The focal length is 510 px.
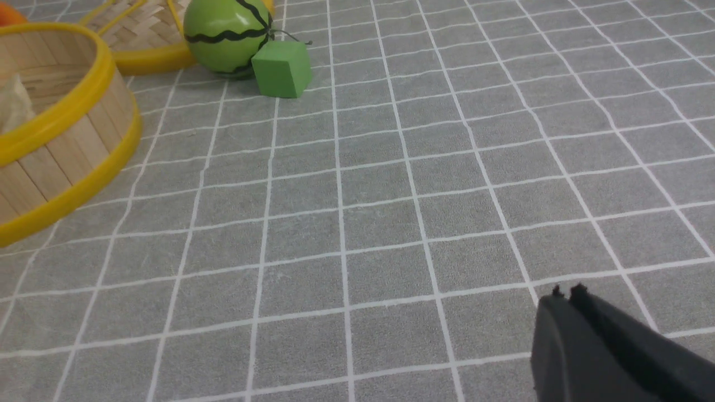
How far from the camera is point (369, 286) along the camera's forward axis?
272 mm

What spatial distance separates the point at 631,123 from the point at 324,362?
259mm

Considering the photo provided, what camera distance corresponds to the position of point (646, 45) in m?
0.414

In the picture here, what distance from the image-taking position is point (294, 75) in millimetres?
410

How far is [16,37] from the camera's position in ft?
1.441

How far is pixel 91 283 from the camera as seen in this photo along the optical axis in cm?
29.8

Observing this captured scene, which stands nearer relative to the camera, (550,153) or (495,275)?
(495,275)

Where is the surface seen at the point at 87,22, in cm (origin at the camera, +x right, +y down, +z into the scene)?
(-30.2, -20.3, 54.9)

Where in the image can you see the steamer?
(67, 151)

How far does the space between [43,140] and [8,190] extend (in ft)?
0.123

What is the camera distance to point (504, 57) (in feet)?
1.399

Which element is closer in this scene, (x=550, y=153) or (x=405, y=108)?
(x=550, y=153)

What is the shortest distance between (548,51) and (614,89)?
0.074m

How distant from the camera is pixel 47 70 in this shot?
1.466 ft

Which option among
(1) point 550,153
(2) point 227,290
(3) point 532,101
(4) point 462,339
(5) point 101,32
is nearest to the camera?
(4) point 462,339

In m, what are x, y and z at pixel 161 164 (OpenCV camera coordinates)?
(-0.152, -0.033, 0.375)

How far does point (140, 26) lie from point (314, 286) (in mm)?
376

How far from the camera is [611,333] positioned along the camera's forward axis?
0.092m
